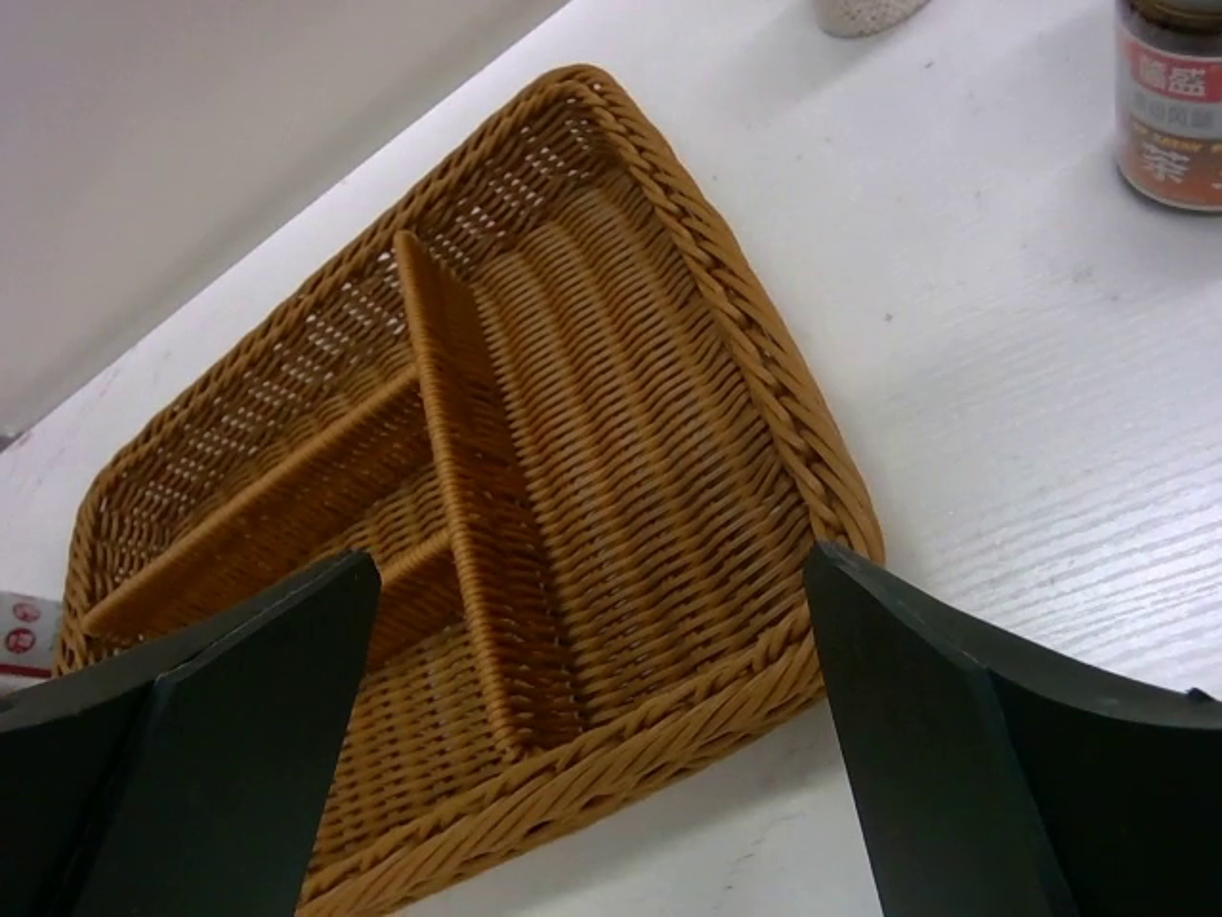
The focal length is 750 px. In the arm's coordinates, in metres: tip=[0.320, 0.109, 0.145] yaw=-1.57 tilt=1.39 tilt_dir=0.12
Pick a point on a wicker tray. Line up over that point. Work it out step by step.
Wicker tray: pixel (541, 396)
Where the gripper would land: (815, 675)
Gap right in the image ≈ -0.103 m
Gap up in the image ≈ 0.134 m
Image right, in the arm's axes = (cos(yaw), sin(yaw)) = (cos(-1.57), sin(-1.57)) = (0.001, -1.000)
Image up, in the arm's axes = (-sin(yaw), cos(yaw)) = (1.000, 0.001)
Move = gap right × image right + gap up × image up = -0.103 × (0.001, -1.000) + 0.134 × (1.000, 0.001) = (0.134, 0.103) m
New position = tip + move = (0.320, 0.109) + (0.134, 0.103) = (0.454, 0.212) m
Distance to move = √(0.134² + 0.103²) = 0.169 m
Lined up already (within 0.02 m)? 0.169 ≥ 0.02, so no
